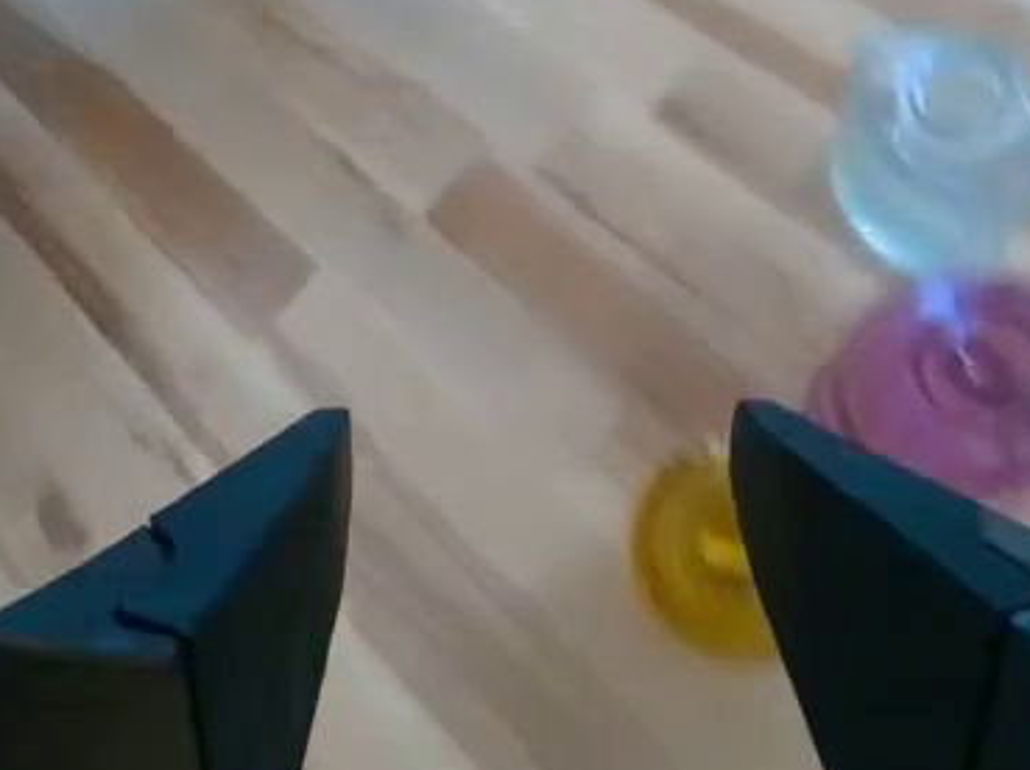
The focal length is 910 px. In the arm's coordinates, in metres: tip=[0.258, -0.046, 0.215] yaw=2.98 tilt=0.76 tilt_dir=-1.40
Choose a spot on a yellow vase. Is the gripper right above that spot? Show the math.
Yellow vase: at (693, 564)
Going straight down, the gripper lands at: (681, 553)
Offset right in the image: about 0.005 m
Offset up in the image: about -0.003 m
Image right, in the arm's axes = (cos(yaw), sin(yaw)) = (cos(2.98), sin(2.98)) = (-0.987, 0.161)
Image up, in the arm's axes = (-sin(yaw), cos(yaw)) = (-0.161, -0.987)
Move = offset right * image right + offset up * image up = 0.005 * (-0.987, 0.161) + (-0.003) * (-0.161, -0.987) = (-0.004, 0.004) m
New position = tip + move = (0.258, -0.046) + (-0.004, 0.004) = (0.254, -0.042) m
Distance to move = sqrt((-0.004)^2 + 0.004^2) = 0.006 m
Lined up (within 0.02 m)? 0.006 < 0.02, so yes
